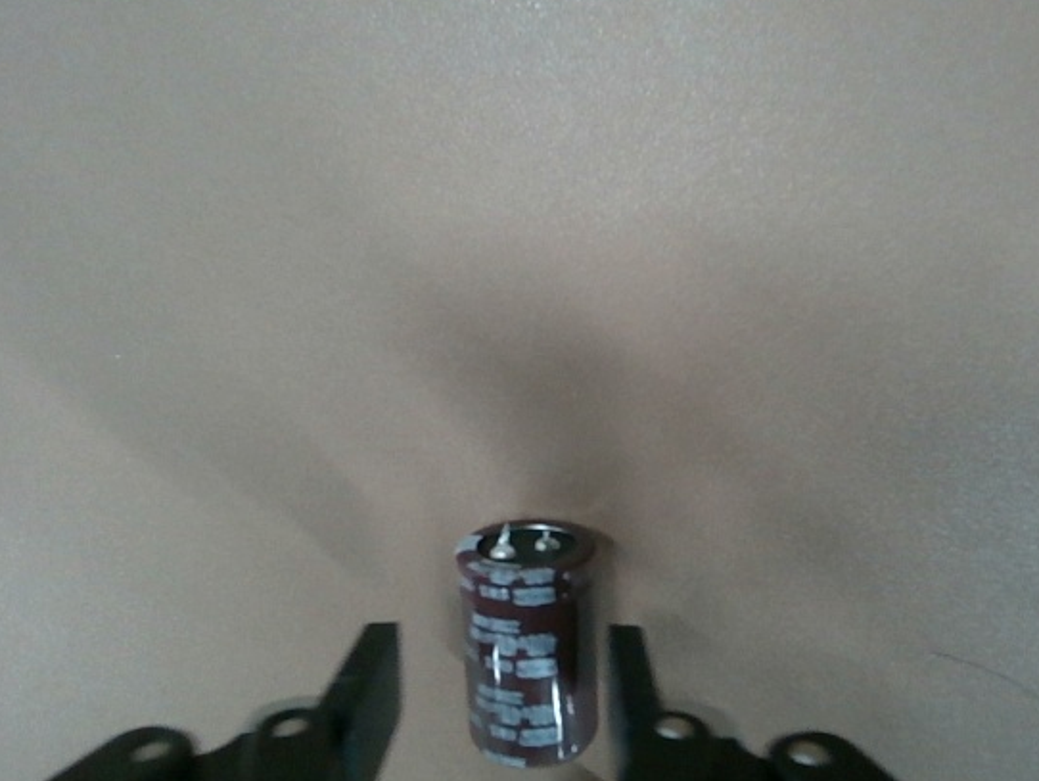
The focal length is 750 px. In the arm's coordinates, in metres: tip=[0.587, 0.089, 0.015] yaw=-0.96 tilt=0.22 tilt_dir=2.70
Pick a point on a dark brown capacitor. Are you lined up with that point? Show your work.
Dark brown capacitor: pixel (531, 643)
Spot straight below the gripper: (500, 690)
Offset right in the picture ≈ 0.010 m
Offset up in the picture ≈ 0.018 m
Picture right, in the arm's axes = (cos(yaw), sin(yaw)) = (cos(-0.96), sin(-0.96)) = (0.574, -0.819)
Picture up, in the arm's axes = (-sin(yaw), cos(yaw)) = (0.819, 0.574)
Move = offset right × picture right + offset up × picture up = 0.010 × (0.574, -0.819) + 0.018 × (0.819, 0.574) = (0.020, 0.002) m
New position = tip + move = (0.587, 0.089) + (0.020, 0.002) = (0.607, 0.091) m
Length of the move = √(0.020² + 0.002²) = 0.02010 m
Lined up (within 0.02 m)? 0.02010 ≥ 0.02, so no
